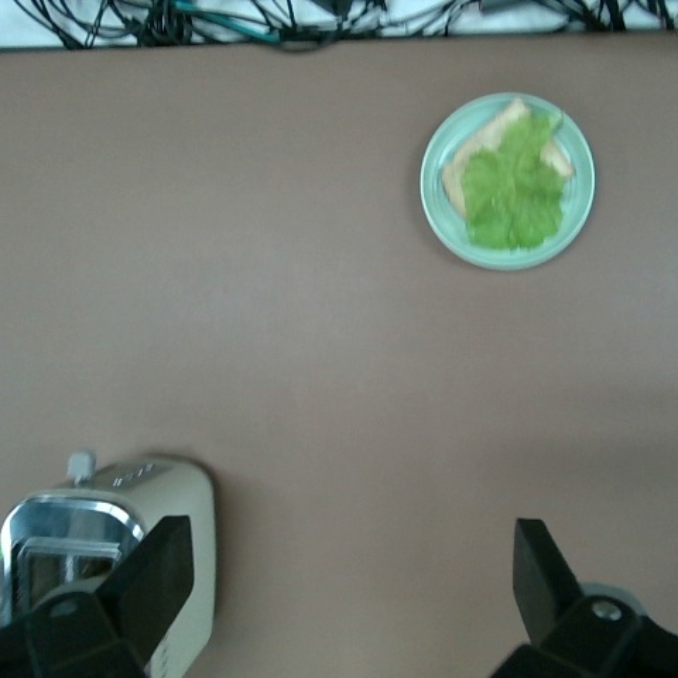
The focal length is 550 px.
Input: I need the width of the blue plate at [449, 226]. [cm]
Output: Best guess: 19.8 cm.
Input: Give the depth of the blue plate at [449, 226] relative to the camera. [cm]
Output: I'd estimate 64.3 cm.
